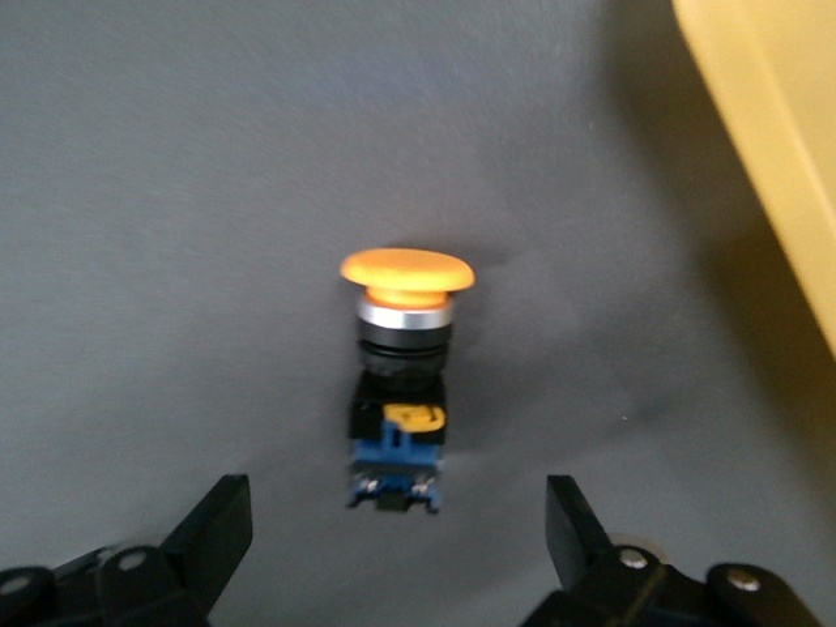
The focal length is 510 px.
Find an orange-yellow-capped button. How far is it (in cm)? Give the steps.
Location: (401, 277)
Edges: (346, 278), (474, 278)
Size in the image = 474 − 346 = 128 px
Real size ≈ 3.9 cm
Depth = focal length × real size ÷ size in the image = 510 × 3.9 ÷ 128 = 15.5 cm
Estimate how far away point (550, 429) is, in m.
0.187
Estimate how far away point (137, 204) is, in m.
0.165
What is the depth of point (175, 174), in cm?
16.3
